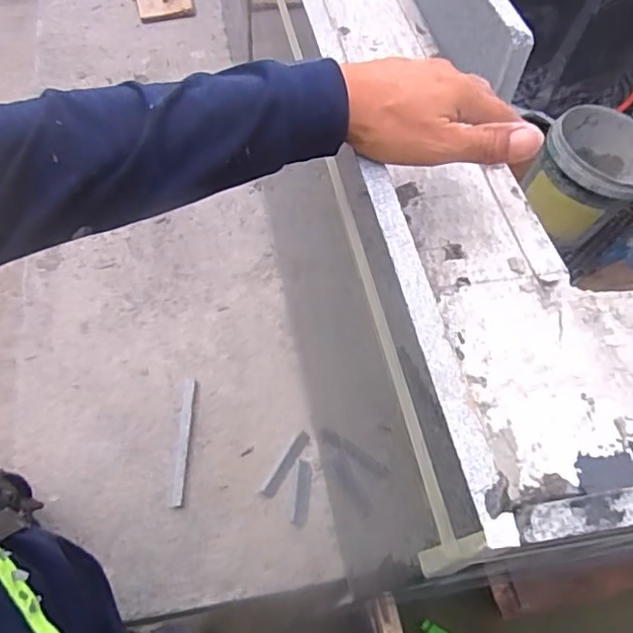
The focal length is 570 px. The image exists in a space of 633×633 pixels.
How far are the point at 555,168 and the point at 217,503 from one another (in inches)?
49.66

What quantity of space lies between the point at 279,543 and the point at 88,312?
454 millimetres

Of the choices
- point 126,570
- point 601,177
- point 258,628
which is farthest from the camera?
point 601,177

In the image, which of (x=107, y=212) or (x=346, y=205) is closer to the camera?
(x=107, y=212)

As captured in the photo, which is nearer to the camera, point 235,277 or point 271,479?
point 271,479

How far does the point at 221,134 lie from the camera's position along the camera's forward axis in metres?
0.36

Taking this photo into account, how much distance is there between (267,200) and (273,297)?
21.0cm

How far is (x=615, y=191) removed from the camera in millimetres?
1525

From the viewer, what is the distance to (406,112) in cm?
37.9

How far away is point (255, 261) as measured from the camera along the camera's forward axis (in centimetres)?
94.8

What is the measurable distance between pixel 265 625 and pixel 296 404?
64.3cm

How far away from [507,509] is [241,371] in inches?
23.51

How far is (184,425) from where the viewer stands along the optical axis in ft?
2.63

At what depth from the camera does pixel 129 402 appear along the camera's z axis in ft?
2.69

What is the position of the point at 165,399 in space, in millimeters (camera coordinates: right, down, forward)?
(-221, 120, 822)

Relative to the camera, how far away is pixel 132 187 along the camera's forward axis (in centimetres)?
35.9

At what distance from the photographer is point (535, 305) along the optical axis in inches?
19.00

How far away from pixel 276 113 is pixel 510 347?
0.837 feet

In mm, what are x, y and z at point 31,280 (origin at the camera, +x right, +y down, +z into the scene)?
(-467, -58, 895)

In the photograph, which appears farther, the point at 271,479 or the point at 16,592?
the point at 271,479

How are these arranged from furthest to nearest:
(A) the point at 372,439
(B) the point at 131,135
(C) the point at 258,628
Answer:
(C) the point at 258,628 > (A) the point at 372,439 > (B) the point at 131,135

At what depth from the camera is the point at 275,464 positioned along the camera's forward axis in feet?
2.61

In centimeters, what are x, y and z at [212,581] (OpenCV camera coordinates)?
(-13.2, 33.0, 72.2)
